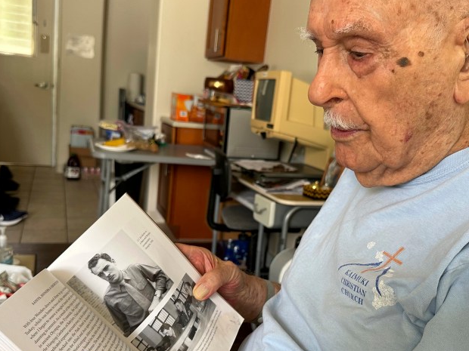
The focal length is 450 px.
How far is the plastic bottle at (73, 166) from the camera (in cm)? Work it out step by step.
Edges: (73, 153), (72, 180)
Actual span ≈ 31.0 cm
Span in pixels = sqrt((73 - 72)^2 + (180 - 153)^2) = 27 px
Distance from the camera = focal length * actual span / span in pixels = 450 * 31.0 / 27 = 516.7 cm
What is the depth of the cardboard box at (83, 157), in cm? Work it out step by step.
Edges: (70, 145), (94, 167)
Actual span ≈ 40.7 cm
Span in pixels = sqrt((94 - 70)^2 + (167 - 145)^2) = 33 px
Distance from the camera = focal length * actual span / span in pixels = 450 * 40.7 / 33 = 555.0 cm
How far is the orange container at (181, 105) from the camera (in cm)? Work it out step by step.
Edges: (182, 93), (182, 121)
Actual span ≈ 23.1 cm
Span in pixels = 121 - 93 = 28 px
Distance from the camera = focal length * actual span / span in pixels = 450 * 23.1 / 28 = 371.2 cm
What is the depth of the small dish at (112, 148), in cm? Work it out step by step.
Edges: (94, 145), (134, 149)
Actual span ≈ 25.3 cm
Span in pixels = sqrt((134 - 94)^2 + (149 - 145)^2) = 40 px
Distance from the camera = focal length * actual span / span in pixels = 450 * 25.3 / 40 = 284.6 cm
